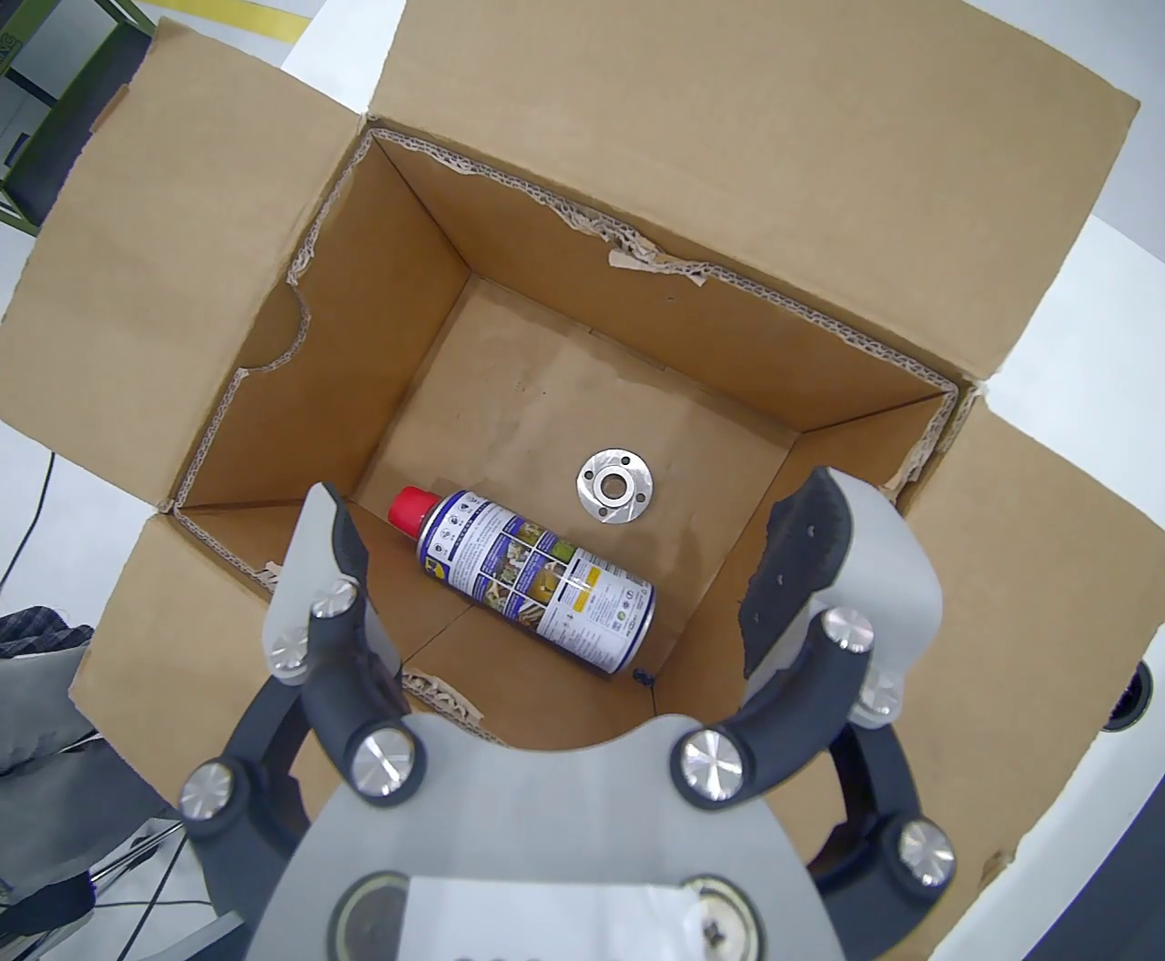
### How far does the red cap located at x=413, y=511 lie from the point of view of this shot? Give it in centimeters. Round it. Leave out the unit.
30

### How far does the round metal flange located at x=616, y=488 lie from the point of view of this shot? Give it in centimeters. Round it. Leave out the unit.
33

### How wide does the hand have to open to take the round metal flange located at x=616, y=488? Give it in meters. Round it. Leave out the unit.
0.06

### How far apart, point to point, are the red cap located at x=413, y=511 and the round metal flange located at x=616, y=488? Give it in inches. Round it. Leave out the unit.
6

